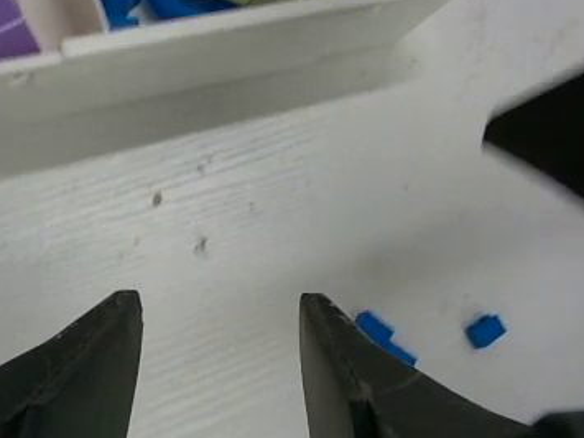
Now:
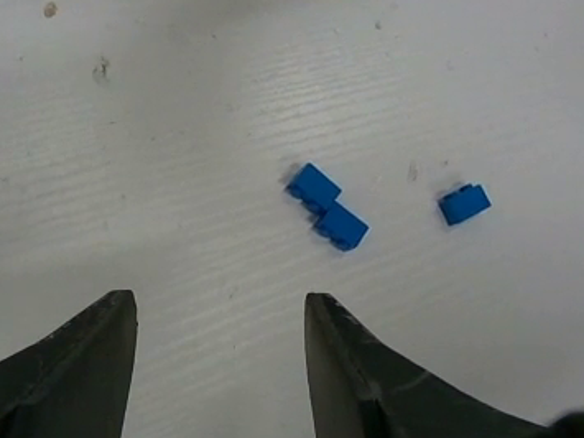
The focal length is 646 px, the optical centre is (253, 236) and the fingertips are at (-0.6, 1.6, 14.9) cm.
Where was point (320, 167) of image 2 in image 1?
[375, 314]
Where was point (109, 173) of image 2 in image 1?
[209, 329]
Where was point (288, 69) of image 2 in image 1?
[341, 231]
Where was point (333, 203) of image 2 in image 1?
[387, 342]
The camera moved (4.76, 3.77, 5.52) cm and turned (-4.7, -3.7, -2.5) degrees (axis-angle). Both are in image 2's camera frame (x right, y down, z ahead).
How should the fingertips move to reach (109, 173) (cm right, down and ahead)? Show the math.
Match in image 1: (209, 329)
Lens distortion: small
With the camera's turn undone = (209, 329) rotated by (4.7, 3.7, 2.5) degrees = (248, 274)
Shift in x = 248 - 109 = 139 px
Pixels from centre = 248 - 253 = -5 px
Depth = (focal length · move right - pixels from centre · move ahead) / shift = (646 · 4.76 - (-5) · 5.52) / 139 = (3074.96 - (-27.6)) / 139 = 3102.56 / 139 = 22.3 cm
Right of the camera = (x - centre x) · depth / focal length = (109 - 253) · 22.3 / 646 = -5.0 cm
Down from the camera = (y - centre y) · depth / focal length = (173 - 236) · 22.3 / 646 = -2.2 cm
Offset = (right, down, depth) - fingertips = (-5.0, -2.2, 22.3) - (-0.6, 1.6, 14.9) = (-4.4, -3.8, 7.4) cm
If I closed now, would that point be between the fingertips? no
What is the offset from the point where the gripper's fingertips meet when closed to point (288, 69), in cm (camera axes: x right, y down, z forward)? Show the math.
Match in image 1: (341, 231)
Lens distortion: small
With the camera's turn undone = (341, 231) rotated by (4.7, 3.7, 2.5) degrees = (386, 182)
Shift in y = 182 - 69 = 113 px
Pixels from centre = 182 - 236 = -54 px
Depth = (focal length · move down - pixels from centre · move ahead) / shift = (646 · 3.77 - (-54) · 5.52) / 113 = (2435.42 - (-298.08)) / 113 = 2733.5 / 113 = 24.2 cm
Right of the camera = (x - centre x) · depth / focal length = (288 - 253) · 24.2 / 646 = 1.3 cm
Down from the camera = (y - centre y) · depth / focal length = (69 - 236) · 24.2 / 646 = -6.3 cm
Offset = (right, down, depth) - fingertips = (1.3, -6.3, 24.2) - (-0.6, 1.6, 14.9) = (1.9, -7.9, 9.3) cm
If I closed now, would that point be between the fingertips? no
